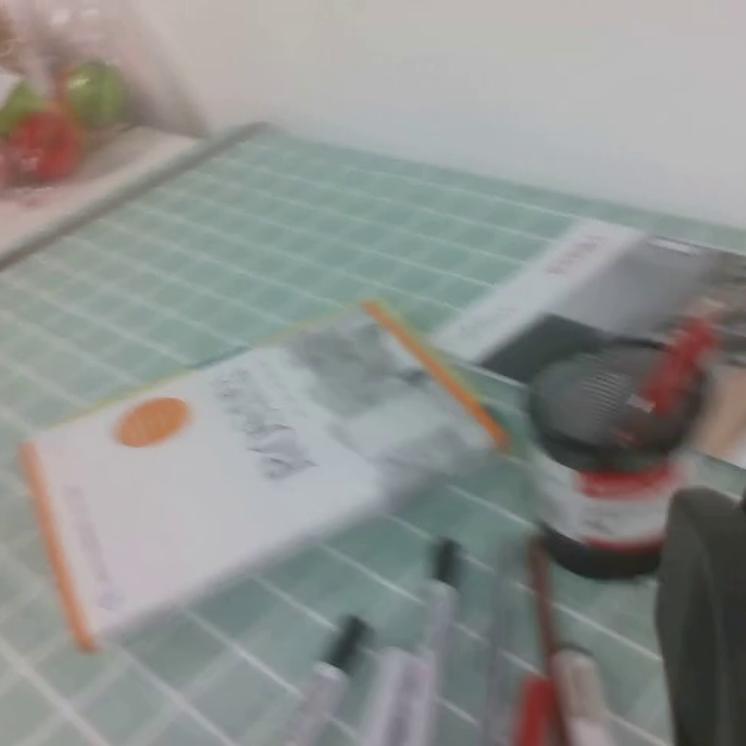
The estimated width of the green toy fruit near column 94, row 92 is 8.4 centimetres.
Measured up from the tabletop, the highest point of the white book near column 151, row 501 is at 4.4 centimetres.
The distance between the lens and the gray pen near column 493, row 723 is 44.6 centimetres.
